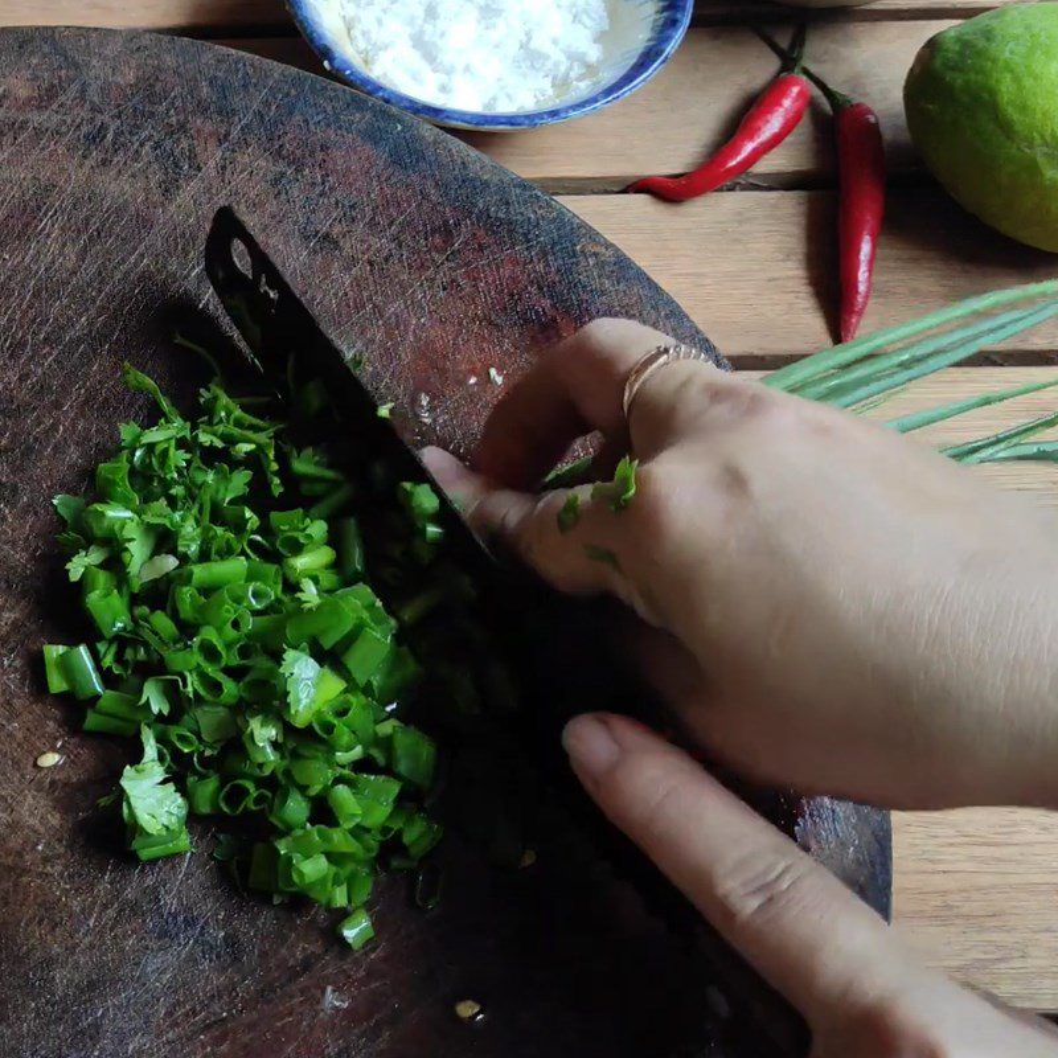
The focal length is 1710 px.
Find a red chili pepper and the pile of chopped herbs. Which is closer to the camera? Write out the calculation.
Red chili pepper: pixel (857, 205), depth ~ 48.2 cm
Pile of chopped herbs: pixel (254, 652), depth ~ 35.9 cm
Compare the depths: 35.9 < 48.2
Answer: pile of chopped herbs
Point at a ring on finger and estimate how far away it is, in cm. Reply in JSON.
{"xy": [655, 366], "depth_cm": 34.7}
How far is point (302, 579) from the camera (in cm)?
36.6
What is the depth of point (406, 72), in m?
0.47
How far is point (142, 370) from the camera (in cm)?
39.7
